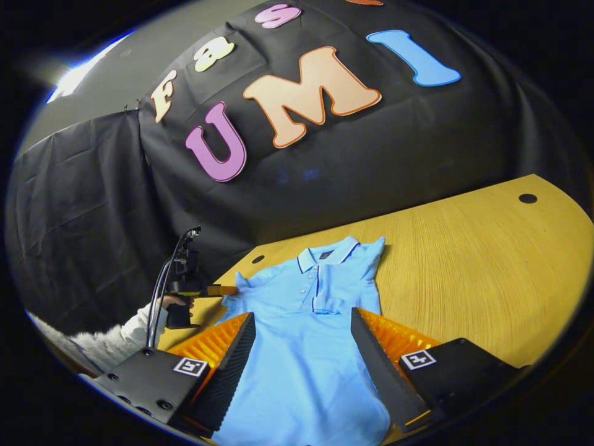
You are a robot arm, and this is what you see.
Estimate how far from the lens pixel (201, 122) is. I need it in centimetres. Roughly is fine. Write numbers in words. sixty-one centimetres
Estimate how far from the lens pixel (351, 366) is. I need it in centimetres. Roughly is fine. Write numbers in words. seventeen centimetres
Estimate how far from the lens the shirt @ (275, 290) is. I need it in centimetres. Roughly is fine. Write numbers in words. forty-two centimetres
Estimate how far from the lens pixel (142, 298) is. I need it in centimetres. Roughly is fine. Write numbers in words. sixty-five centimetres
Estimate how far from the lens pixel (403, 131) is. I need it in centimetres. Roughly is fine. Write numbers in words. forty-two centimetres
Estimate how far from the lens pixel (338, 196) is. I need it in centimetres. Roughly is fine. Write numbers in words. sixty centimetres
